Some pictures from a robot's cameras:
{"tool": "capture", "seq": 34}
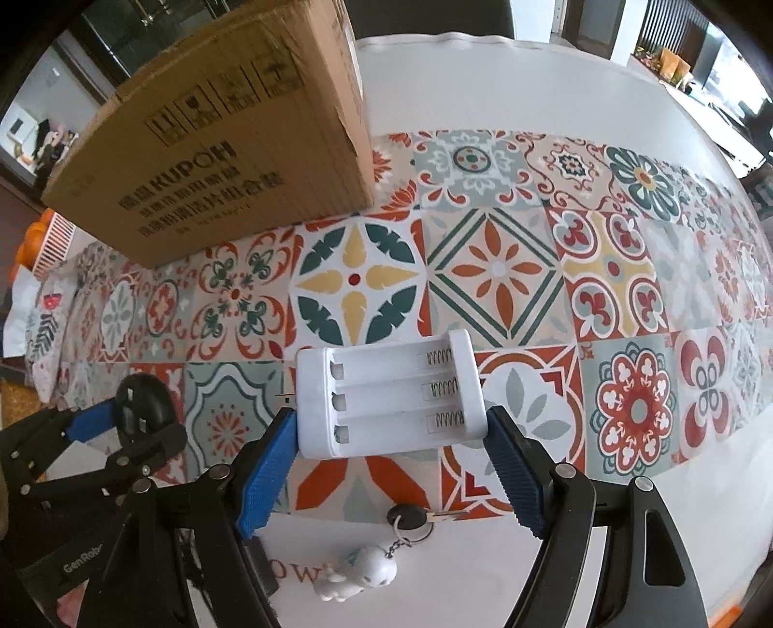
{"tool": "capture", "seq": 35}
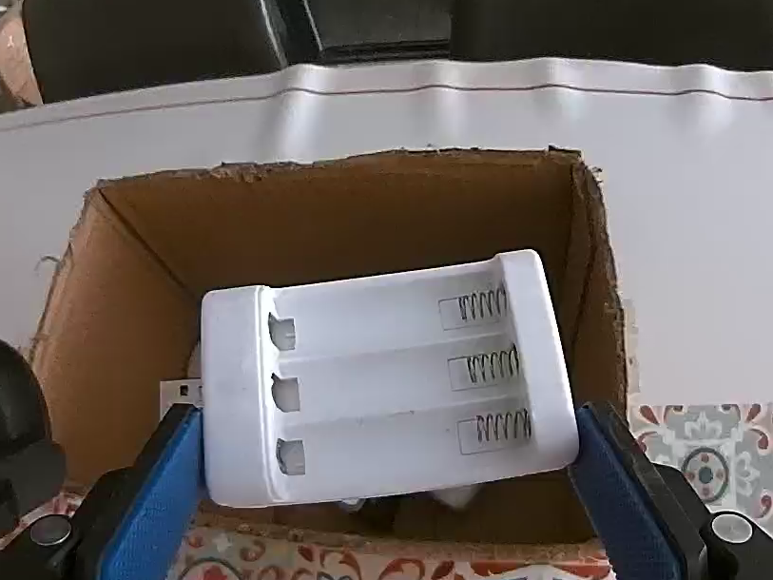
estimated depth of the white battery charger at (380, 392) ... 11.7 cm
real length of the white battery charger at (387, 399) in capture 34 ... 7.2 cm
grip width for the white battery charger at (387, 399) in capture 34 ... 4.5 cm
